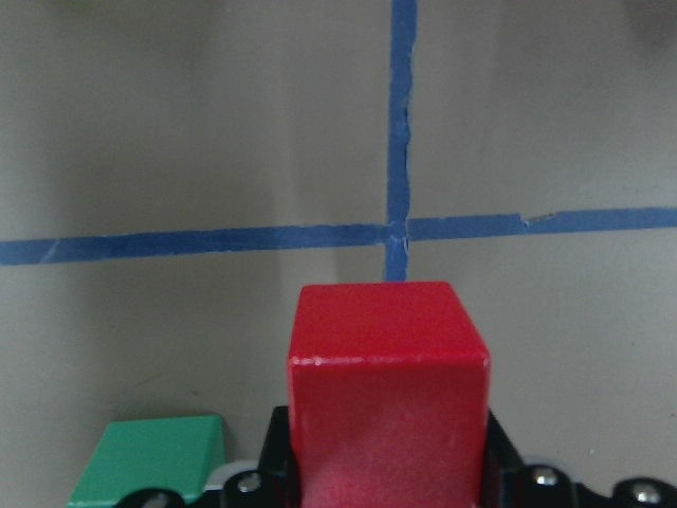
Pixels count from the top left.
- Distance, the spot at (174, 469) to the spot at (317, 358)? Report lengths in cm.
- 11.1 centimetres
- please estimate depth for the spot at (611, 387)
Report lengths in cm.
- 24.7 centimetres
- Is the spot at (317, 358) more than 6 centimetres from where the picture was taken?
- yes
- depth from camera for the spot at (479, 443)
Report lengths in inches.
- 4.7 inches
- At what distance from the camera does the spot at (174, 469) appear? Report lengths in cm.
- 18.9 centimetres
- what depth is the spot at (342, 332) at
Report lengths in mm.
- 126 millimetres
